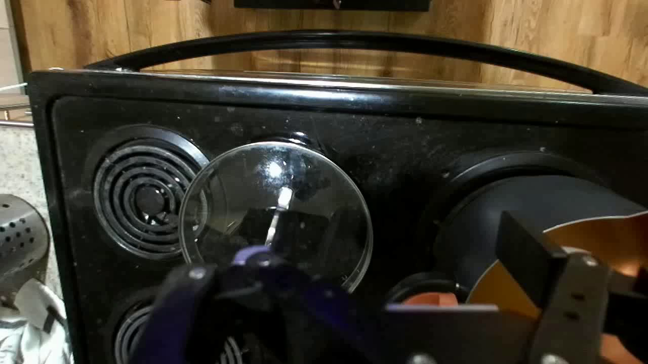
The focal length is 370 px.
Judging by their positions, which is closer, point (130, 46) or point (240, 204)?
point (240, 204)

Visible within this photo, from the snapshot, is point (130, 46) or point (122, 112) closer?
point (122, 112)

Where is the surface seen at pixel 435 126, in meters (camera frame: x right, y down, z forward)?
(0.119, -0.062, 0.409)

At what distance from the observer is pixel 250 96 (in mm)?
418

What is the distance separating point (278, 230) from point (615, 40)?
127.6 centimetres

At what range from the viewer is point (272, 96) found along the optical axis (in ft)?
1.366

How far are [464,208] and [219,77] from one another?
12.35 inches

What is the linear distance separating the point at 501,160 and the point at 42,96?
20.90 inches

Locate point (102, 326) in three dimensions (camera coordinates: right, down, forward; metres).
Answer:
(-0.319, 0.205, 0.527)

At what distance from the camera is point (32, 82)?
1.423ft

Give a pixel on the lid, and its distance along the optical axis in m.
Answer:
(277, 215), 0.456 m

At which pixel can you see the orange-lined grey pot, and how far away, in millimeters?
(549,198), 330 millimeters

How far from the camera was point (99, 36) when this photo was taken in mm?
1327

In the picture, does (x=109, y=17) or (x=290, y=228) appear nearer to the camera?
(x=290, y=228)

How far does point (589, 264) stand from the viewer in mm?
105

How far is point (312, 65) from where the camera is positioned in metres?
1.191

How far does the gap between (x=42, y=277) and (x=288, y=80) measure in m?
0.494

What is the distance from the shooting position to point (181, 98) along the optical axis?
0.424 m

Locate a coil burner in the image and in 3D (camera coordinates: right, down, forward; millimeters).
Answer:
(151, 202), at (-218, 25, 461)

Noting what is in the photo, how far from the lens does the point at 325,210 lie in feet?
1.466
